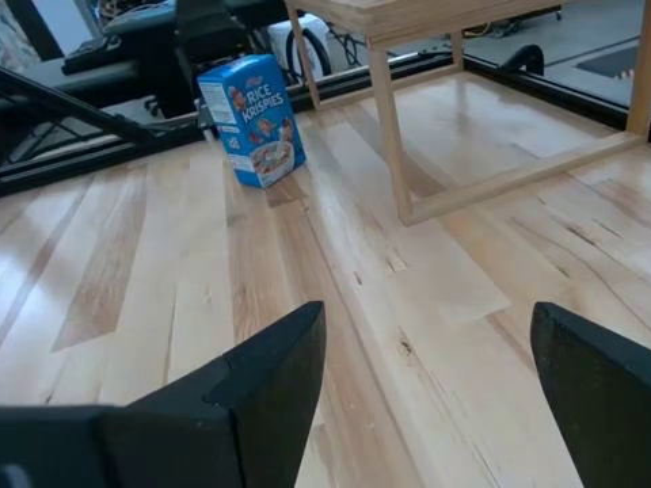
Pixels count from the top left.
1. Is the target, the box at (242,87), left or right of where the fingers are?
left
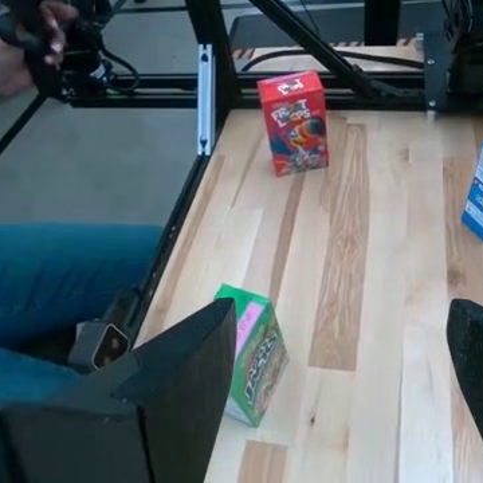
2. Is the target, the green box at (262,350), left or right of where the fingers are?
left
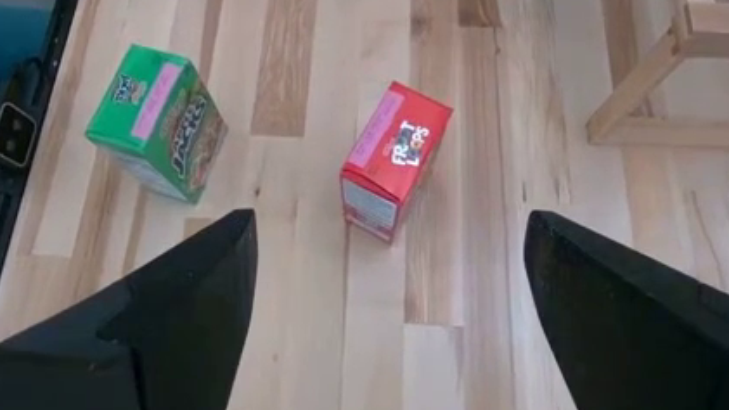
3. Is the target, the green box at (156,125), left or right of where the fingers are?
left
